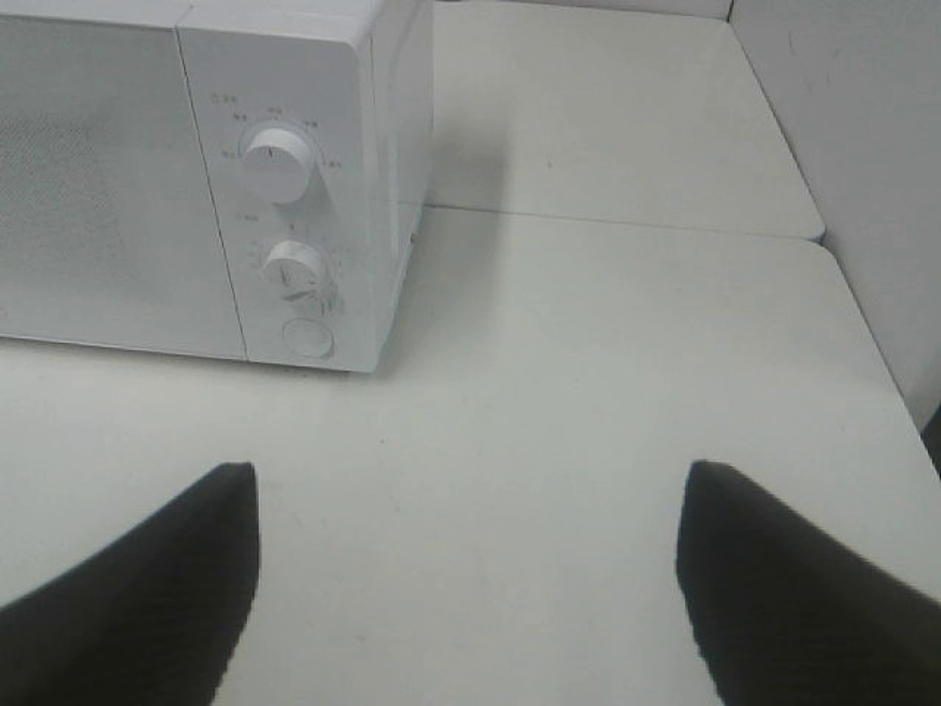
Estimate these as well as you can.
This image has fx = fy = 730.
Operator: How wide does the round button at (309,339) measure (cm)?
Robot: 3.4 centimetres
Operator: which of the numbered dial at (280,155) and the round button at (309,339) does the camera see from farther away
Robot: The round button
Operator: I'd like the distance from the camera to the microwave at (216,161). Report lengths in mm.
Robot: 418 millimetres
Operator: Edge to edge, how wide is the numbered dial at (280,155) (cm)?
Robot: 3.9 centimetres
